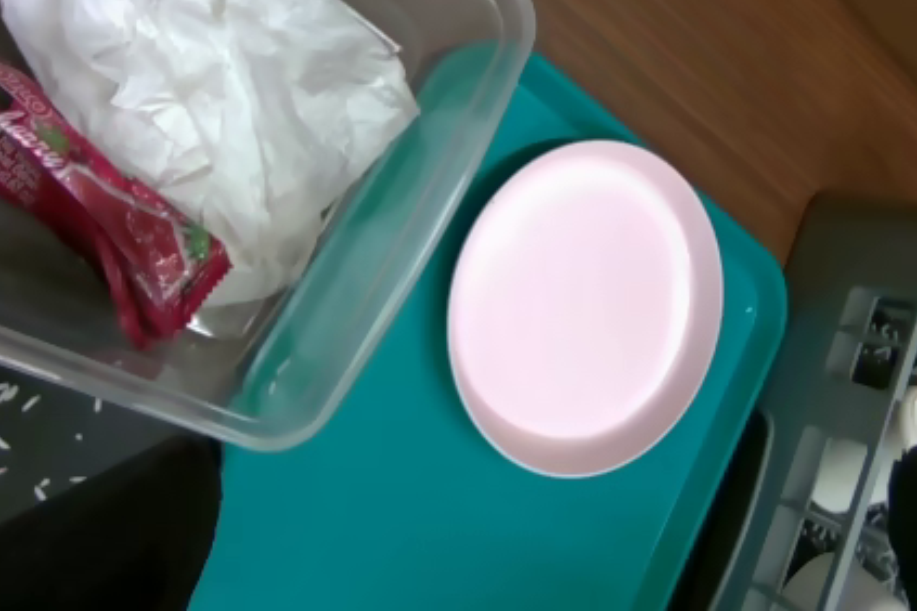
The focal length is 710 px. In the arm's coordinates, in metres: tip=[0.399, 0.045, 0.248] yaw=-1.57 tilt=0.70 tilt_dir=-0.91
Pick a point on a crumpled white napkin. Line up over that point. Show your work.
Crumpled white napkin: pixel (187, 37)
Going straight down, the gripper lands at: (243, 276)
Offset right in the picture ≈ -0.021 m
Offset up in the picture ≈ 0.093 m
Picture right, in the arm's axes = (cos(yaw), sin(yaw)) = (cos(-1.57), sin(-1.57)) = (0.001, -1.000)
Picture up, in the arm's axes = (-sin(yaw), cos(yaw)) = (1.000, 0.001)
Move = offset right × picture right + offset up × picture up = -0.021 × (0.001, -1.000) + 0.093 × (1.000, 0.001) = (0.093, 0.021) m
New position = tip + move = (0.399, 0.045) + (0.093, 0.021) = (0.492, 0.066) m
Distance to move = √(0.093² + 0.021²) = 0.095 m
Lined up before moving (within 0.02 m)? 0.095 ≥ 0.02, so no
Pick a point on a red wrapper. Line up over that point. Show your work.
Red wrapper: pixel (46, 157)
Going straight down, the gripper lands at: (243, 276)
Offset right in the picture ≈ -0.064 m
Offset up in the picture ≈ 0.047 m
Picture right, in the arm's axes = (cos(yaw), sin(yaw)) = (cos(-1.57), sin(-1.57)) = (0.001, -1.000)
Picture up, in the arm's axes = (-sin(yaw), cos(yaw)) = (1.000, 0.001)
Move = offset right × picture right + offset up × picture up = -0.064 × (0.001, -1.000) + 0.047 × (1.000, 0.001) = (0.047, 0.064) m
New position = tip + move = (0.399, 0.045) + (0.047, 0.064) = (0.446, 0.109) m
Distance to move = √(0.047² + 0.064²) = 0.079 m
Lined up before moving (within 0.02 m)? 0.079 ≥ 0.02, so no
